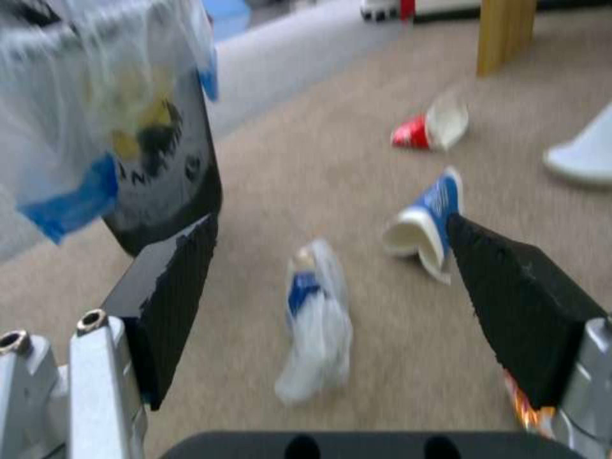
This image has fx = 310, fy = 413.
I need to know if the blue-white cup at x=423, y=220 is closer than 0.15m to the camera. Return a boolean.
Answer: False
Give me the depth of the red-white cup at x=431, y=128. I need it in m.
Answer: The depth is 0.597m.
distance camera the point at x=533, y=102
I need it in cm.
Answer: About 65.0cm.
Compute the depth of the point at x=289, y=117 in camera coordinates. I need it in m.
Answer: It's roughly 0.945m from the lens.
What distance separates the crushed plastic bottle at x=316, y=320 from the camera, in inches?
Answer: It's about 11.7in away.
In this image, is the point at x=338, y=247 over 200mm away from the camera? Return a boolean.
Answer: True
